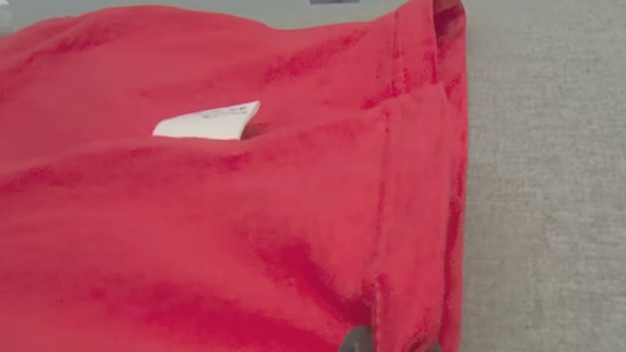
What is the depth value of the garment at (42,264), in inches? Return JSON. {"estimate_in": 5.7}
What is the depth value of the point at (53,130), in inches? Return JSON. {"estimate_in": 7.9}
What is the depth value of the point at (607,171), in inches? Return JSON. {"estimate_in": 6.1}
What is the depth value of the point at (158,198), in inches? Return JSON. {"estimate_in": 6.0}
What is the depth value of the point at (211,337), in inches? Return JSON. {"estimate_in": 4.7}
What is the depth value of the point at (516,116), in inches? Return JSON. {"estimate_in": 7.3}
